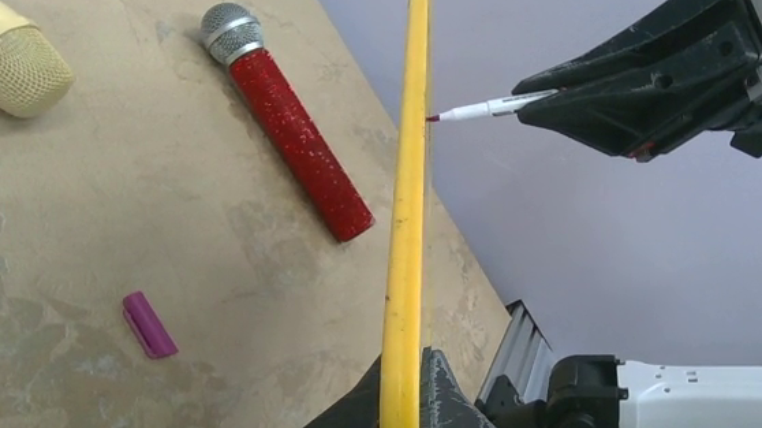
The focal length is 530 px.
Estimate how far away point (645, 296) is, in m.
0.77
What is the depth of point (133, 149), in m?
0.36
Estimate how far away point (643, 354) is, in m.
0.81
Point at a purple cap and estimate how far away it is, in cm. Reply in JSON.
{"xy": [149, 324], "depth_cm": 30.4}
